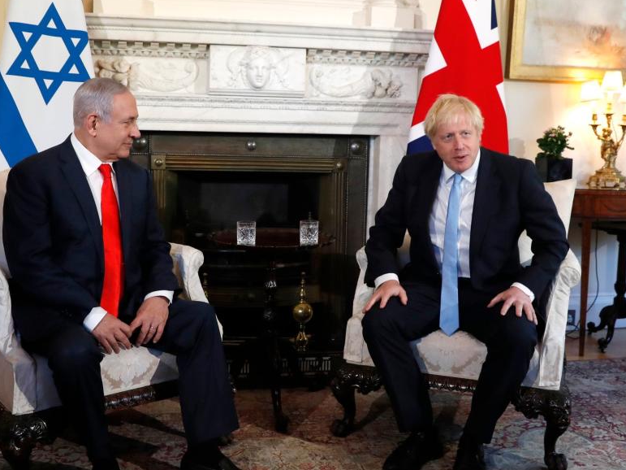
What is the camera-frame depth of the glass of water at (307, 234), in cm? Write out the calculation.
Edges: (309, 219), (309, 246)
Actual span across the line of sight ≈ 11.2 cm
Span in pixels = 246 - 219 = 27 px
Focal length ≈ 720 px
Depth = focal length * actual span / span in pixels = 720 * 11.2 / 27 = 298.7 cm
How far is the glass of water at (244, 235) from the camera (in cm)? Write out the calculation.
Edges: (246, 221), (246, 246)
Actual span across the line of sight ≈ 10.2 cm
Span in pixels = 246 - 221 = 25 px
Depth = focal length * actual span / span in pixels = 720 * 10.2 / 25 = 293.8 cm
